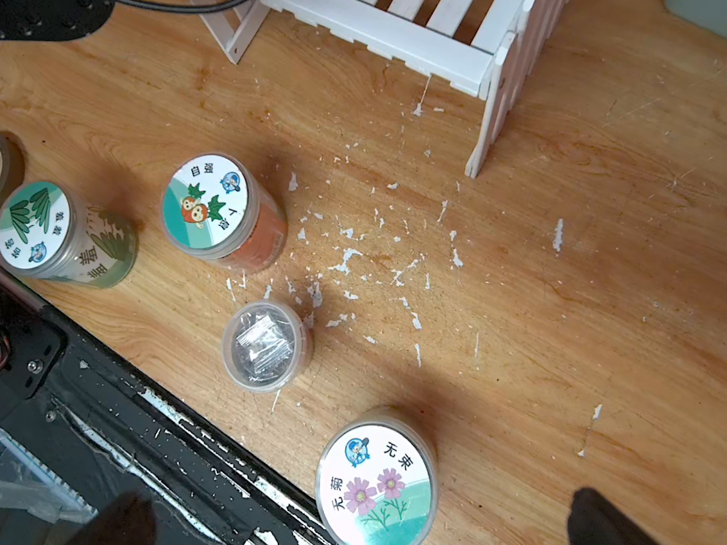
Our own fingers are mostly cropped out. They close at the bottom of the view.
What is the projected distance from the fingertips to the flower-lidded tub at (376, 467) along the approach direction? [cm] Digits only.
14.3
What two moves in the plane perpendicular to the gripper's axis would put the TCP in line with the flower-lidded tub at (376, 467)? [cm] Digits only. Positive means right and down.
[1.2, 15.4]
